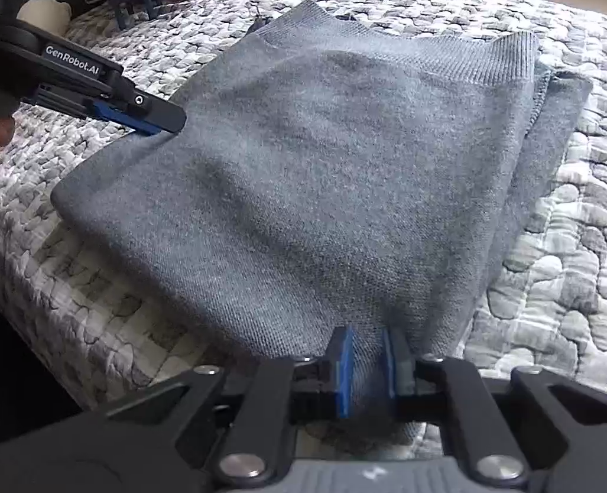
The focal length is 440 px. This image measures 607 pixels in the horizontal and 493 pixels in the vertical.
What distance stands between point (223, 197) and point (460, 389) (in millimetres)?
171

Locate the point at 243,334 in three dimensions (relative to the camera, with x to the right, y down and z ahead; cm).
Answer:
(-2.5, 3.5, 17.6)

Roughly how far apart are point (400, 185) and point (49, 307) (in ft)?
0.735

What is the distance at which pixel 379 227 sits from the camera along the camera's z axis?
19.0 centimetres

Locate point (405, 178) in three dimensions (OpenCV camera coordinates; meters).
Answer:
(0.050, -0.033, 0.209)

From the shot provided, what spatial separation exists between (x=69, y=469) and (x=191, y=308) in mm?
139

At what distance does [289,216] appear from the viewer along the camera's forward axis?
8.11 inches

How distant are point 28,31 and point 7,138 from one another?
0.078 m

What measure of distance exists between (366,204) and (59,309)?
196mm

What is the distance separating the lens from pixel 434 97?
0.244 metres

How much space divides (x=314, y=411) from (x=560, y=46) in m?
0.351

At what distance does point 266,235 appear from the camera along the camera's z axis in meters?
0.203

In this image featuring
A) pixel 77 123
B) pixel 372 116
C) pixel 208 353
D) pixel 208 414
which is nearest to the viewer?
pixel 208 414

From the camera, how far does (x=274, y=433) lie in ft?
0.218

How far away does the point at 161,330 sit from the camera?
213mm

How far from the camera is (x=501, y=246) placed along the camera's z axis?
0.606ft

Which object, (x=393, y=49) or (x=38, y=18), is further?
(x=38, y=18)

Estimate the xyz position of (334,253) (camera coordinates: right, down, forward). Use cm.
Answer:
(1.3, 0.3, 18.7)

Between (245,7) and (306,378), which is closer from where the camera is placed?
(306,378)

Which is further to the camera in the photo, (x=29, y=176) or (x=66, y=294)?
(x=29, y=176)

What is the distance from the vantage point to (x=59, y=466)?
0.054 meters

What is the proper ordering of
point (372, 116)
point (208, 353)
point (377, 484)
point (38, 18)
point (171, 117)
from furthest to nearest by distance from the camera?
point (38, 18)
point (171, 117)
point (372, 116)
point (208, 353)
point (377, 484)

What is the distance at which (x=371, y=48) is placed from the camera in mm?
294
